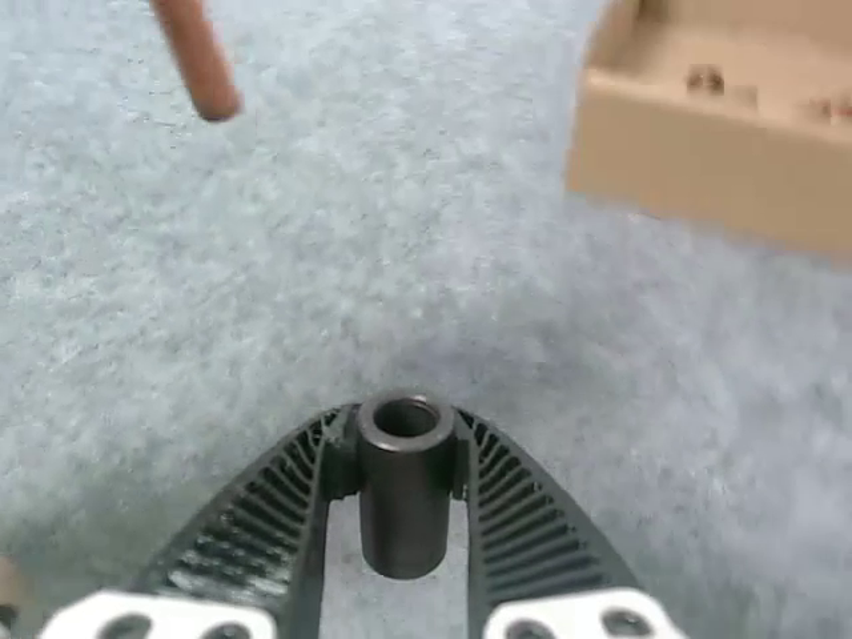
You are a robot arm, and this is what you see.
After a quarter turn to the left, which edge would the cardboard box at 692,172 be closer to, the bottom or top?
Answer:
Top
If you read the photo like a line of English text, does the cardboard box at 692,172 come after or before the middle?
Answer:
After
